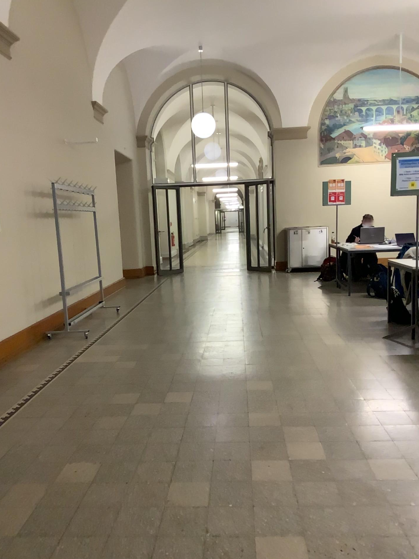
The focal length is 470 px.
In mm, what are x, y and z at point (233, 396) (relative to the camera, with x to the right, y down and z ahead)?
(175, 842, 3379)

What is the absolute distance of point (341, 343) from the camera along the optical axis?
4542 millimetres

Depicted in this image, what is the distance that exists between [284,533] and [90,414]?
1.67m

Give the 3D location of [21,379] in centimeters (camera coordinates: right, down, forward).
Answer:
(-158, 84, 396)

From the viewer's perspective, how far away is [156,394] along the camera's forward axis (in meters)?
3.48

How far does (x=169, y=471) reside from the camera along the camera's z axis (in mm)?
2408

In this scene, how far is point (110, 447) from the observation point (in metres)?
2.69

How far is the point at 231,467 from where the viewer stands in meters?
2.42

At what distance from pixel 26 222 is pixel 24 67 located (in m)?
1.64

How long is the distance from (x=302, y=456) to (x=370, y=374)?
4.67 feet

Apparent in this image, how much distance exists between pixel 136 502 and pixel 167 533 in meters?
0.27

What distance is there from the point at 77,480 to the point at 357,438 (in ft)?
5.05

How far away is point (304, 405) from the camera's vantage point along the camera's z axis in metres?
3.16

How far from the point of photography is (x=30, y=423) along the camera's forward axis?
10.0 ft

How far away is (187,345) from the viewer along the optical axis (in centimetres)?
470

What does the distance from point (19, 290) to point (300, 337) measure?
9.61 feet

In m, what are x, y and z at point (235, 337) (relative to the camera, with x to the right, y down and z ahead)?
(0.28, 0.60, 4.93)

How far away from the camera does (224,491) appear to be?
2.21m
